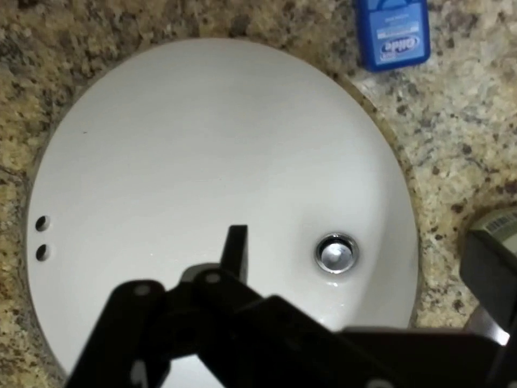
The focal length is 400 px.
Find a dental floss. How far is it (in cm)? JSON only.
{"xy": [395, 35], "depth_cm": 24.1}
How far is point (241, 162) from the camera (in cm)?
37.3
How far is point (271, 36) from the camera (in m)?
0.263
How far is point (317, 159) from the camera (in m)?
0.379
